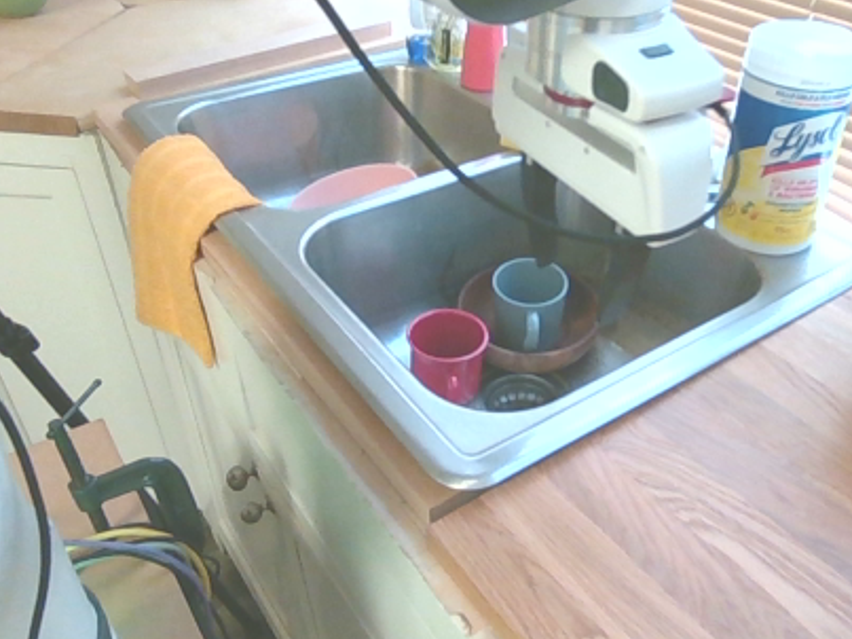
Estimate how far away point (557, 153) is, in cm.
56.2
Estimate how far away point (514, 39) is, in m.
0.57
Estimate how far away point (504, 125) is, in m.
0.61
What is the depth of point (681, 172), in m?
0.47
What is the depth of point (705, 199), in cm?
49.2
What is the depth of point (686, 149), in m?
0.47
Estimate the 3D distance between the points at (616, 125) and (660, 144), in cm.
3.4
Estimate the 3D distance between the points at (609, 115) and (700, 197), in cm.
7.3
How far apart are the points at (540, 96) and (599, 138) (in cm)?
6.8
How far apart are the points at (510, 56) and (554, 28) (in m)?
0.10
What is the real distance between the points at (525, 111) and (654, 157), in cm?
14.6
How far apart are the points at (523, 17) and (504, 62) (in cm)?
17.1
